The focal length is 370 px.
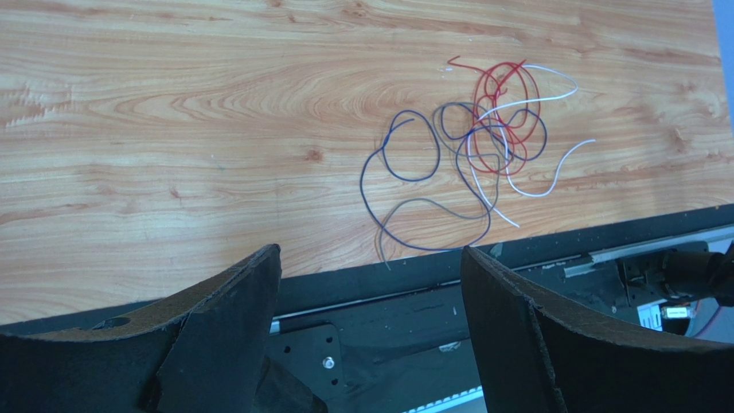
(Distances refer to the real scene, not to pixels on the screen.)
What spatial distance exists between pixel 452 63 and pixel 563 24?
210 mm

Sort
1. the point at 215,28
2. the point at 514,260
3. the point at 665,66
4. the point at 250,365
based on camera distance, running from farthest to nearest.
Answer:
the point at 665,66
the point at 514,260
the point at 215,28
the point at 250,365

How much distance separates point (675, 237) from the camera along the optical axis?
572 mm

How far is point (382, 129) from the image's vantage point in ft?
1.321

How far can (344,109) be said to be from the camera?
1.274 ft

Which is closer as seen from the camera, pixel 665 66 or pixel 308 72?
pixel 308 72

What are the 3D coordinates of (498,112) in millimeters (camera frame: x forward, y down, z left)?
(462, -121, -157)

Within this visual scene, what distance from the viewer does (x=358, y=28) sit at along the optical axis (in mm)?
401

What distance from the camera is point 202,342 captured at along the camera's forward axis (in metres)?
0.082

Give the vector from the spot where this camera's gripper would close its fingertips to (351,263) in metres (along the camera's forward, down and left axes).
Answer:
(0.229, 0.035, 0.021)

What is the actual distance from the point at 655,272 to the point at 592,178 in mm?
167

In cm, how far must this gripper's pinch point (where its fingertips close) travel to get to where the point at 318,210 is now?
22.8

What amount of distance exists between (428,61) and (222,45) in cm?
22.4

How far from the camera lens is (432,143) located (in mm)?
424

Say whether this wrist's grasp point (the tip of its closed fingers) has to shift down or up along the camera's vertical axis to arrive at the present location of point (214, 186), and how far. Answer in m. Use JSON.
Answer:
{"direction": "up", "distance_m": 0.040}

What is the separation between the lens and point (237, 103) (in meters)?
0.350

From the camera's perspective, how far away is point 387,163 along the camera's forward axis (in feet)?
1.308

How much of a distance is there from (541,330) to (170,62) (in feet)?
1.210

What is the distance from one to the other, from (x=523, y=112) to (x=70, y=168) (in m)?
0.484

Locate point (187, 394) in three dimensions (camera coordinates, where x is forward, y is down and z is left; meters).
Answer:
(0.075, 0.038, 0.038)

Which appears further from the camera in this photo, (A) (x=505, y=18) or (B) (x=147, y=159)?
(A) (x=505, y=18)

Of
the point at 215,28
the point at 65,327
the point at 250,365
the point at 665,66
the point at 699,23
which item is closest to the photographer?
the point at 250,365

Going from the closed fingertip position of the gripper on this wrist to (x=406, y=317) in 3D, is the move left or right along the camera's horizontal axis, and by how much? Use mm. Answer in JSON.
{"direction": "right", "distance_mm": 37}

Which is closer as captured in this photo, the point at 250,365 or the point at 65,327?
the point at 250,365

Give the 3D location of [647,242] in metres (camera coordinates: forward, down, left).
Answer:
(0.549, 0.049, -0.410)

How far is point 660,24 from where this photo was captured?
0.600 metres

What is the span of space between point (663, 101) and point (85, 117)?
0.764m
